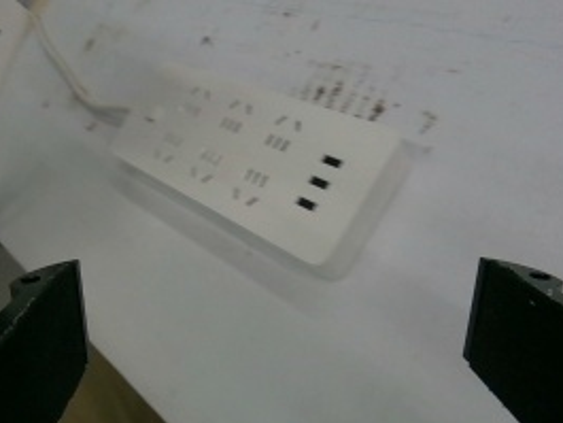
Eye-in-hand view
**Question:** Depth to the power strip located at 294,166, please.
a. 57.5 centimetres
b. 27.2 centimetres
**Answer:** b

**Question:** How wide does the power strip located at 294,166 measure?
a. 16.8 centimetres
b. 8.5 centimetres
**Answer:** b

